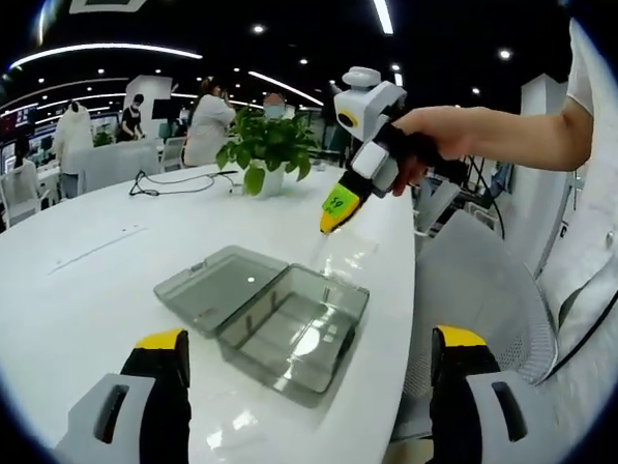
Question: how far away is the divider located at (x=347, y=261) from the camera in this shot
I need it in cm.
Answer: 42.0

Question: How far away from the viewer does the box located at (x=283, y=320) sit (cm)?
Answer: 25.8

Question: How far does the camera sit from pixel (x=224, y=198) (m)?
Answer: 0.662

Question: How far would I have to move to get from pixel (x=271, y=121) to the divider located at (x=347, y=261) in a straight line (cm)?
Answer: 50.5

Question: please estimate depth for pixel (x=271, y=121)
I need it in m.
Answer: 0.633

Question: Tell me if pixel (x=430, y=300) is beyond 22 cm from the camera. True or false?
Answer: True

